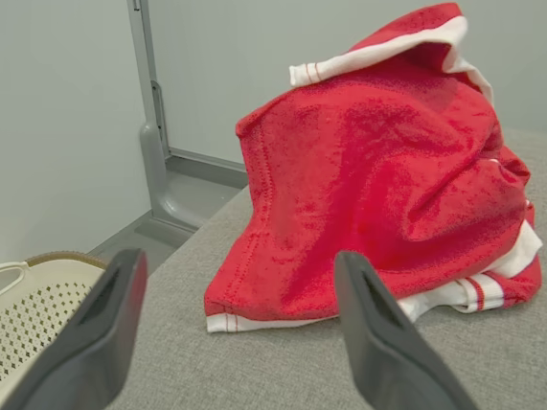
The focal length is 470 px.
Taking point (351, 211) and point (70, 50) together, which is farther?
point (70, 50)

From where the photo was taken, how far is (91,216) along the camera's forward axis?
734 millimetres

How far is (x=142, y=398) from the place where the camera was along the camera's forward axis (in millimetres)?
226

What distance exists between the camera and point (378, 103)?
0.263 meters

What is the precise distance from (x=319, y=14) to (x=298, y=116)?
2.073 feet

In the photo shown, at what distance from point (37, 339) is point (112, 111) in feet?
1.212

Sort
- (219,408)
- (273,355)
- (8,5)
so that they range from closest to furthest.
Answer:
(219,408) → (273,355) → (8,5)

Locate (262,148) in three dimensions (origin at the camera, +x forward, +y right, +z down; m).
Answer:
(0.281, -0.007, -0.034)

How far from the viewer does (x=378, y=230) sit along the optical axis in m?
0.252

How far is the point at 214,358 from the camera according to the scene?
0.240 m

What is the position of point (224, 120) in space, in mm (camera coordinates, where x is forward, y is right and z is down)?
(1025, -107, -185)

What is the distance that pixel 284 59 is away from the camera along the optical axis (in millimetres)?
894

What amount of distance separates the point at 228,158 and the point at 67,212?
1.476ft

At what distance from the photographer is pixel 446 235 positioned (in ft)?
0.785

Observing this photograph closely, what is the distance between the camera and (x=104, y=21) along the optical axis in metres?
0.674

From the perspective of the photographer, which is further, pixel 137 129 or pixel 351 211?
pixel 137 129

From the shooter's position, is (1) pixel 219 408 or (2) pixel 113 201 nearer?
(1) pixel 219 408

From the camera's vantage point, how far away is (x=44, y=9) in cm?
58.4

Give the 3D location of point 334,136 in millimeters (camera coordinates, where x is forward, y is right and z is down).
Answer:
(257, 32, -36)

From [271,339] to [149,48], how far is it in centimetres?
91.2

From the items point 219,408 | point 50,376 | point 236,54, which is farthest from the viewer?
point 236,54

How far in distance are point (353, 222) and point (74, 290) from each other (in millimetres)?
531

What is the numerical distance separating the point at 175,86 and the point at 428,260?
901 millimetres
